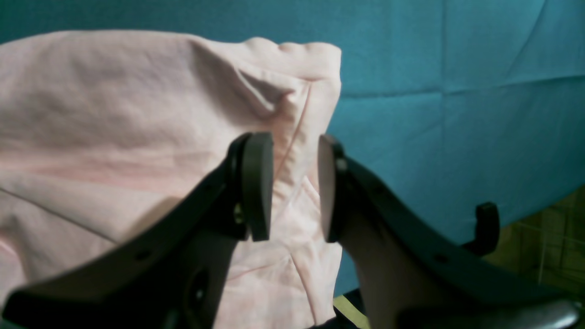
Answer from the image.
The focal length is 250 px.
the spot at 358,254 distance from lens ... 8.5 cm
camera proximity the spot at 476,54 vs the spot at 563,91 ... the spot at 476,54
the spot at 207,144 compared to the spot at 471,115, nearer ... the spot at 207,144
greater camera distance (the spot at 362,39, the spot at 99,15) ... the spot at 362,39
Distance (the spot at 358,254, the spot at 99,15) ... 16.6 cm
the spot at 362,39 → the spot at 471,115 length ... 15.1 cm
